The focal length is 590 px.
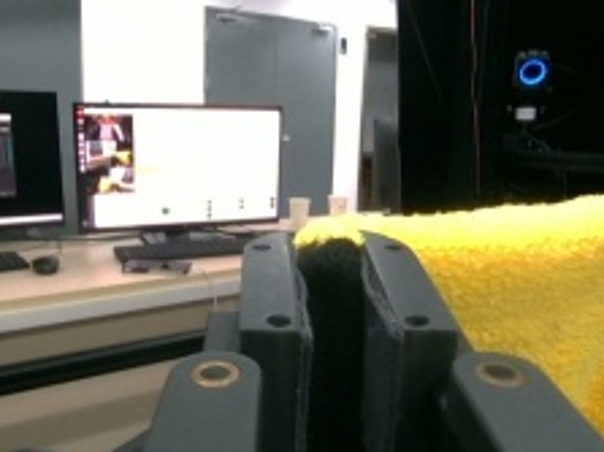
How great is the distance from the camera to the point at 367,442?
0.282 feet

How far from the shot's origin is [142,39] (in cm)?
394.1

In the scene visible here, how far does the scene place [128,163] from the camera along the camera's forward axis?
1.568 meters

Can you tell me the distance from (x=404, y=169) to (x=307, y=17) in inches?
144.36

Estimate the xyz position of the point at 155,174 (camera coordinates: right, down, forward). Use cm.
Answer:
(-40.8, -14.3, 161.3)

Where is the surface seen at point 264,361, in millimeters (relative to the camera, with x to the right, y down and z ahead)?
(-5, 18, 76)

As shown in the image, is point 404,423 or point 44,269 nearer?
point 404,423

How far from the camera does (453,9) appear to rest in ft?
4.382

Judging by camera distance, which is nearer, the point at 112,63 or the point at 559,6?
the point at 559,6

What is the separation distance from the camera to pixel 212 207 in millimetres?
1721

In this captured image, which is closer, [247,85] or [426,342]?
[426,342]

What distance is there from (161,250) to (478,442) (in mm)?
1491

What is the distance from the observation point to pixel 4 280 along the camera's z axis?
1249 millimetres

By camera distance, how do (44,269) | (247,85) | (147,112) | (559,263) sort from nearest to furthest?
(559,263)
(44,269)
(147,112)
(247,85)

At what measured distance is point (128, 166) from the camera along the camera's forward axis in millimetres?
1568

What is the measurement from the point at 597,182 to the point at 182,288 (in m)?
0.935

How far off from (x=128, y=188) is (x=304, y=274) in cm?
155.9

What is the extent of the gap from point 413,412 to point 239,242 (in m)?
1.585

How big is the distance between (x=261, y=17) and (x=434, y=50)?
3.531m

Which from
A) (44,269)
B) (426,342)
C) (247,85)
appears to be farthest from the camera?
(247,85)

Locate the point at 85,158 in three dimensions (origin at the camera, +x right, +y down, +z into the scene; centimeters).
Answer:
(-56.7, -17.7, 150.3)

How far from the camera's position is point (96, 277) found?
1298 millimetres

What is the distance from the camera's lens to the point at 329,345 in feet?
0.309
